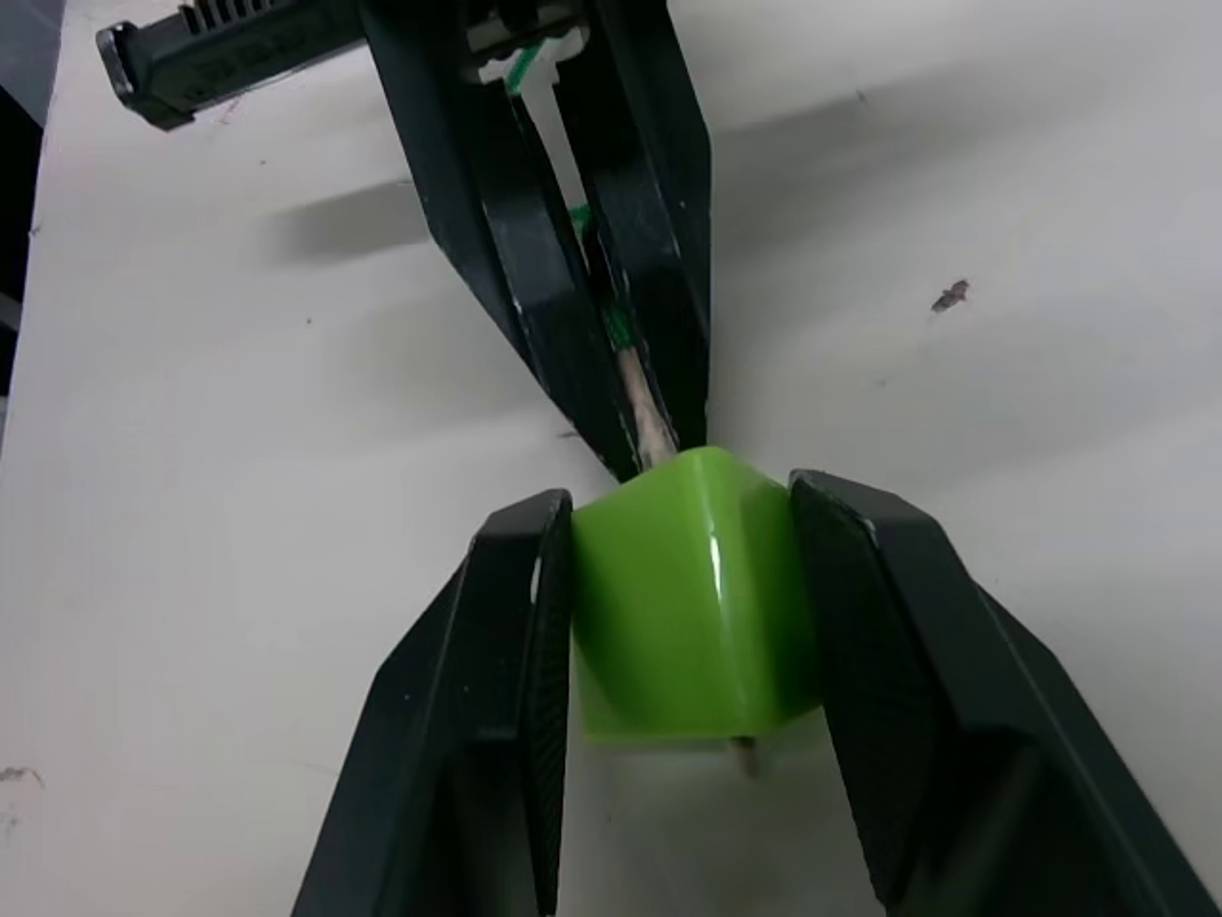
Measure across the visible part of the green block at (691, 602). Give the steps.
True span ≈ 3.0 cm
Endpoints: (680, 455), (701, 735)
Apparent span = √((701 - 680)² + (735 - 455)²) = 281 px
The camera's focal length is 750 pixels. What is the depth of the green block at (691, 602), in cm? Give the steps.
Depth = focal length × true span / apparent span = 750 × 3.0 / 281 = 8.0 cm
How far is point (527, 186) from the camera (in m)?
0.093
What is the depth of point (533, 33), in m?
0.110
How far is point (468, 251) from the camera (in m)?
0.093
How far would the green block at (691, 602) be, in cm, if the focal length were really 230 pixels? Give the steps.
Depth = focal length × true span / apparent span = 230 × 3.0 / 281 = 2.5 cm
